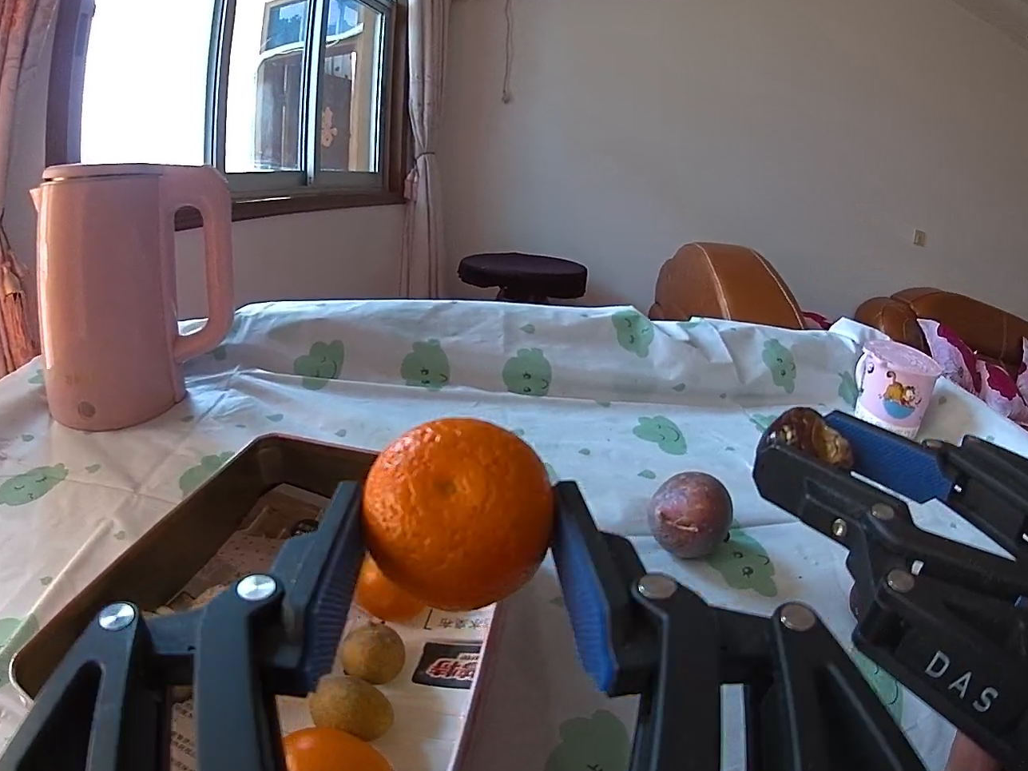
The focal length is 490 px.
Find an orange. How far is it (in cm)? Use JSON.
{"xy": [458, 523], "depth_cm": 9.8}
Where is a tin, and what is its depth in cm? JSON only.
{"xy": [183, 534], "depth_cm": 19.5}
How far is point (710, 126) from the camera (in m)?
2.028
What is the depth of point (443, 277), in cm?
255.8
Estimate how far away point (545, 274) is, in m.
2.067
